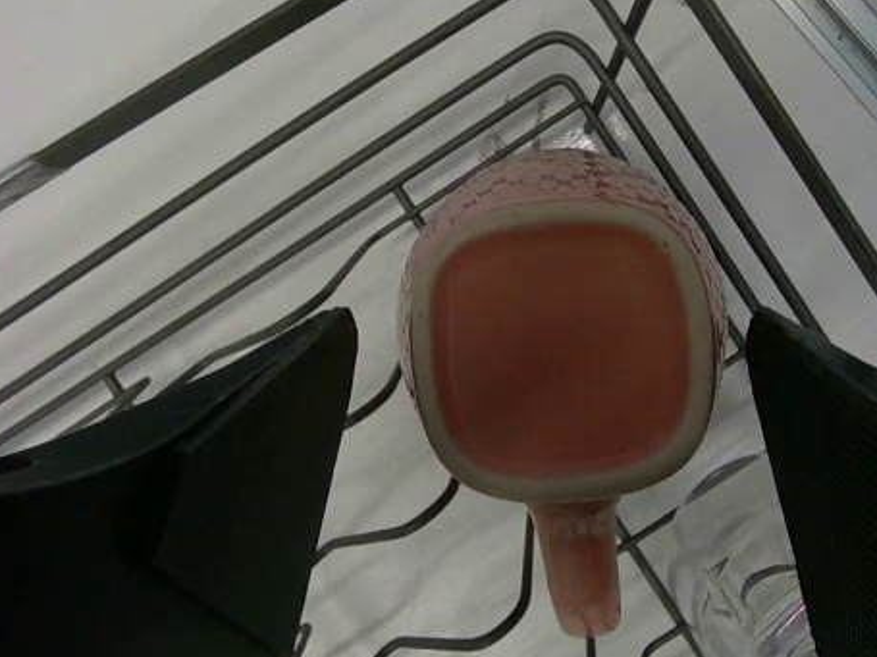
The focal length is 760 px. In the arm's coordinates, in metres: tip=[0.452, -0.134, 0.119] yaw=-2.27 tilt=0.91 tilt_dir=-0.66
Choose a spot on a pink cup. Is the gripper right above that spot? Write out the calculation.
Pink cup: at (563, 345)
Going straight down, the gripper lands at: (546, 313)
Gap right in the picture ≈ 0.005 m
Gap up in the picture ≈ -0.004 m
Picture right, in the arm's axes = (cos(yaw), sin(yaw)) = (cos(-2.27), sin(-2.27)) = (-0.644, -0.765)
Picture up, in the arm's axes = (-sin(yaw), cos(yaw)) = (0.765, -0.644)
Move = gap right × picture right + gap up × picture up = 0.005 × (-0.644, -0.765) + (-0.004) × (0.765, -0.644) = (-0.006, -0.001) m
Goal = tip + move = (0.452, -0.134) + (-0.006, -0.001) = (0.446, -0.135) m
Distance to move = √((-0.006)² + (-0.001)²) = 0.006 m
Lined up (within 0.02 m)? 0.006 < 0.02, so yes
